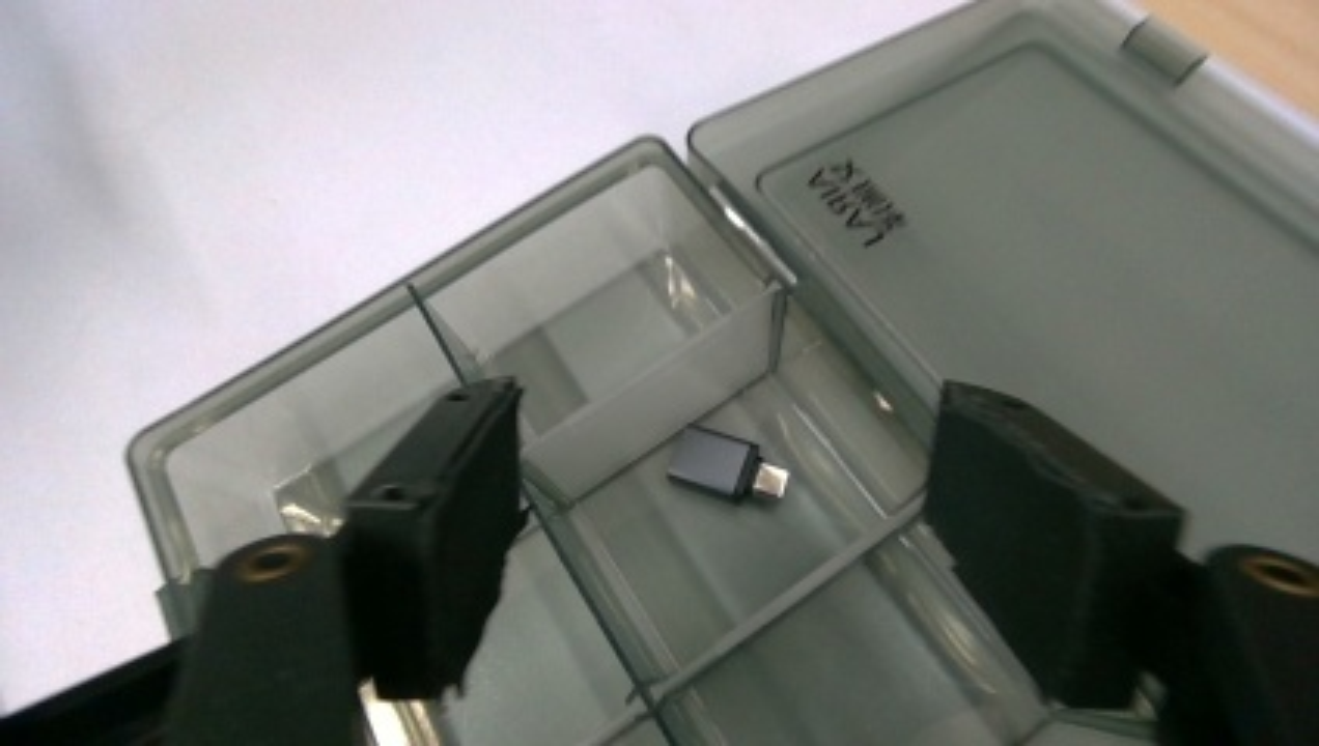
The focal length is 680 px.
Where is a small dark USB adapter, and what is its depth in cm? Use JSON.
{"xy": [717, 464], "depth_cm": 15.7}
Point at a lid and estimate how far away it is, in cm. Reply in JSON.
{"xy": [1025, 188], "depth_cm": 18.0}
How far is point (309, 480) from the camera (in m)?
0.174
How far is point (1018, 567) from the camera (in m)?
0.079
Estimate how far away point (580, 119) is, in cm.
21.2
